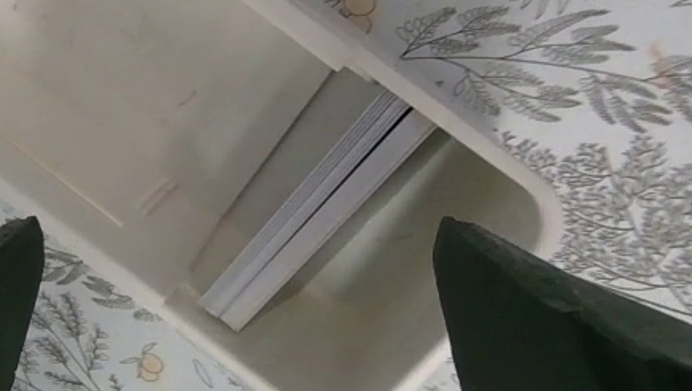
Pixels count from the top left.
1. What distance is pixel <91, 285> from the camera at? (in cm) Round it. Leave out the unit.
27
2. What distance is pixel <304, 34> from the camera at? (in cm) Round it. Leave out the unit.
16
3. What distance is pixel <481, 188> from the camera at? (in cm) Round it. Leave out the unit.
22
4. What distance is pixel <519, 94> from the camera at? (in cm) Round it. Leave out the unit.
22
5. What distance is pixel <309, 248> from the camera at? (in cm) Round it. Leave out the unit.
19
